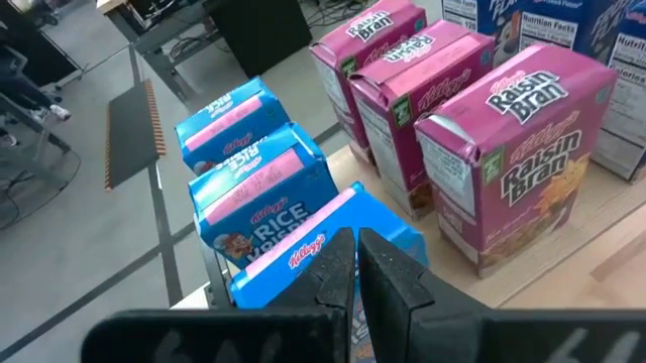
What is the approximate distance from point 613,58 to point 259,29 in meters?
2.431

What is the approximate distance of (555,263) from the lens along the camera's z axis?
0.695 ft

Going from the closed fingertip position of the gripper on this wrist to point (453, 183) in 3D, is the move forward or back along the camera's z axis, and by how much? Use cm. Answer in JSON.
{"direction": "forward", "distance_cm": 5.0}

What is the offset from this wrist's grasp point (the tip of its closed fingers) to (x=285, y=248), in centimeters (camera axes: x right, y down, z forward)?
(-2.5, 0.5, 1.3)

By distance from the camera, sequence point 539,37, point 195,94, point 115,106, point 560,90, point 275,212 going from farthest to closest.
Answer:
point 115,106 > point 195,94 > point 539,37 > point 275,212 > point 560,90

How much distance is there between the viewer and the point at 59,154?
9.579ft

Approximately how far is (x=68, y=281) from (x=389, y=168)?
2314mm

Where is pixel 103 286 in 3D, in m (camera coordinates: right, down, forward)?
(-1.197, 0.551, 1.743)

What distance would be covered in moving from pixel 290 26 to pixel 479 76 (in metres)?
2.457

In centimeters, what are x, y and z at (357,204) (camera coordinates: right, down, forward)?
(1.2, 0.8, 12.7)

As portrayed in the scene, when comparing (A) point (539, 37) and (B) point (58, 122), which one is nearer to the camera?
(A) point (539, 37)

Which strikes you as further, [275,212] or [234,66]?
[234,66]

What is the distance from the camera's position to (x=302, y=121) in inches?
78.68

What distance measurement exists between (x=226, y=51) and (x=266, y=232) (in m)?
3.211

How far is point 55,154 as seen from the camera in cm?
295.1

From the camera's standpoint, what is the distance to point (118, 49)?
12.700ft

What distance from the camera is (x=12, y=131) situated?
2.964 m

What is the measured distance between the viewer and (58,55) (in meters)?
3.389

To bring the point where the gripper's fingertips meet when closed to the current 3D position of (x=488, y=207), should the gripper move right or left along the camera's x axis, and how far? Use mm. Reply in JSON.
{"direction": "right", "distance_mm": 68}

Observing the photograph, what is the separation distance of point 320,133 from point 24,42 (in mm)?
3438

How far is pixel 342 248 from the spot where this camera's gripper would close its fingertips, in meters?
0.023

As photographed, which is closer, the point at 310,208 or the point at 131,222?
the point at 310,208

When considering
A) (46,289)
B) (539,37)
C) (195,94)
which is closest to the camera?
(539,37)

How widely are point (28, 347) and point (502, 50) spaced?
93.51 inches

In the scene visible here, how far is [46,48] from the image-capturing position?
3315mm

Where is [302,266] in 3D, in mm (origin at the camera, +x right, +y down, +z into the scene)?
(-8, 29, 117)

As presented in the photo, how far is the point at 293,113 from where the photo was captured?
2081mm
